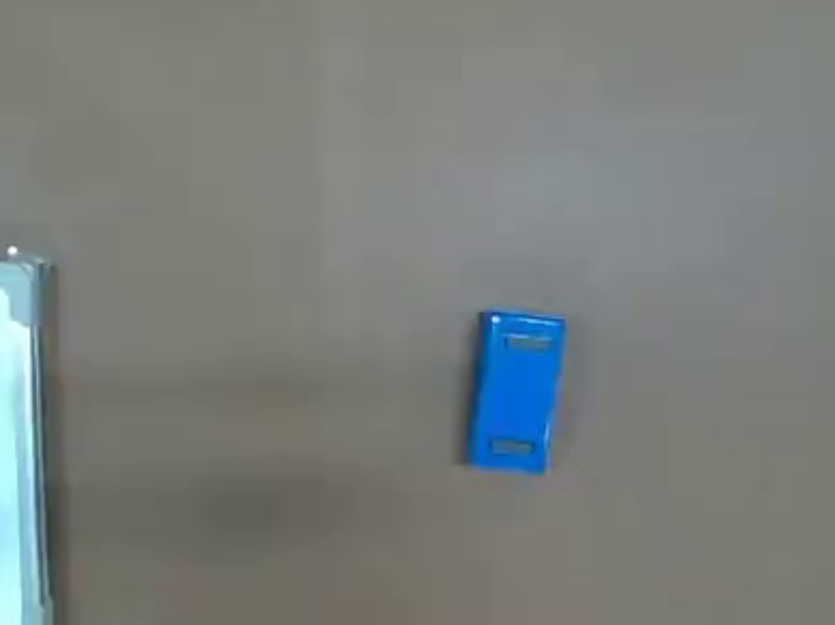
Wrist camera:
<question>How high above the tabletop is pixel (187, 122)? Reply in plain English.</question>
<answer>It's 0.0 inches up.</answer>
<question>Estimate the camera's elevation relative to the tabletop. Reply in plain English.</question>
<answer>It's 23.4 inches up.</answer>
